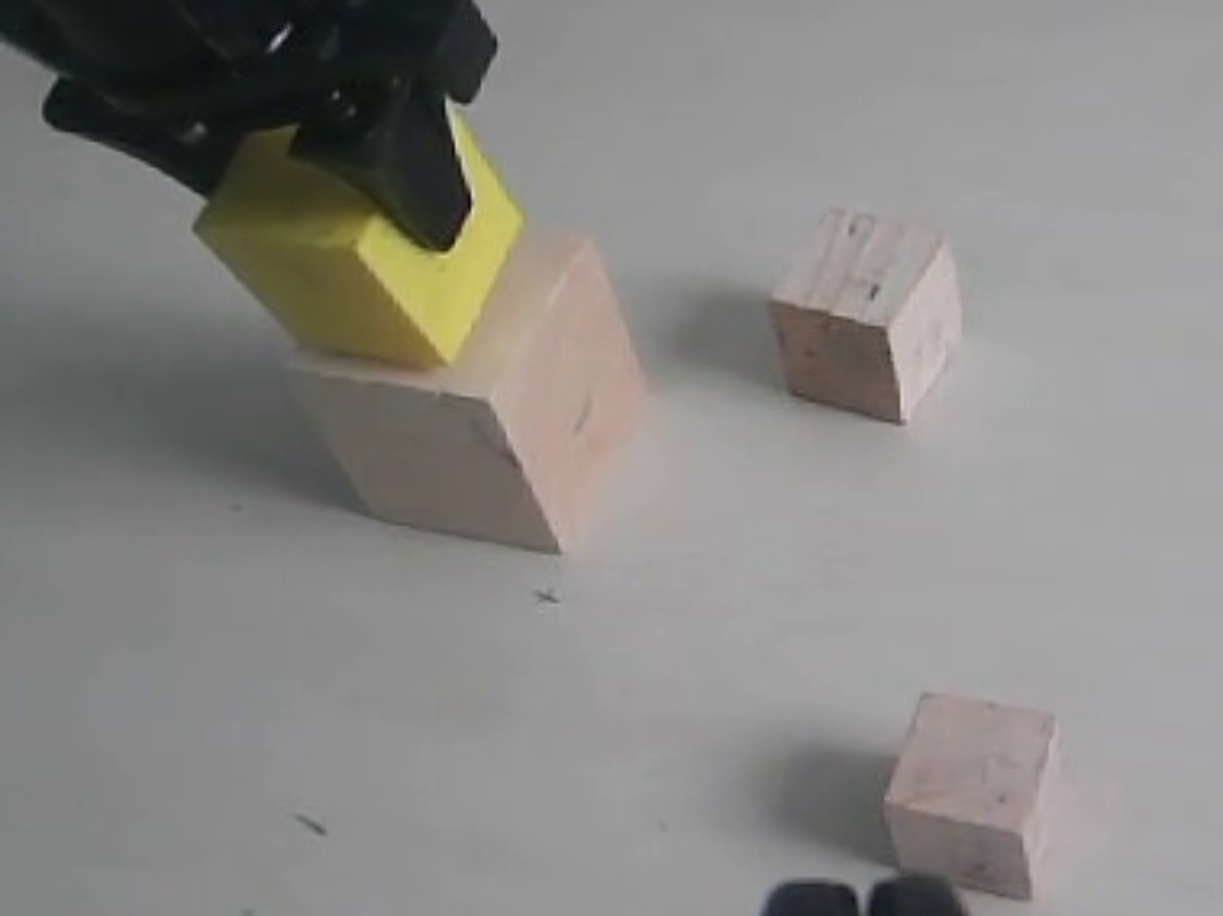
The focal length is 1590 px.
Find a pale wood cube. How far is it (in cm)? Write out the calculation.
Location: (866, 311)
Endpoints: (842, 405), (892, 224)
Span in the image = √((892 − 842)² + (405 − 224)²) = 188 px
True span ≈ 6.6 cm
Depth = focal length × true span / span in the image = 1590 × 6.6 / 188 = 55.8 cm
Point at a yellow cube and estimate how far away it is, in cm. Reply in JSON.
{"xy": [301, 233], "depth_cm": 46.1}
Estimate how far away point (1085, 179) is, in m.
0.637
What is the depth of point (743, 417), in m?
0.586
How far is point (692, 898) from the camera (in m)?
0.467
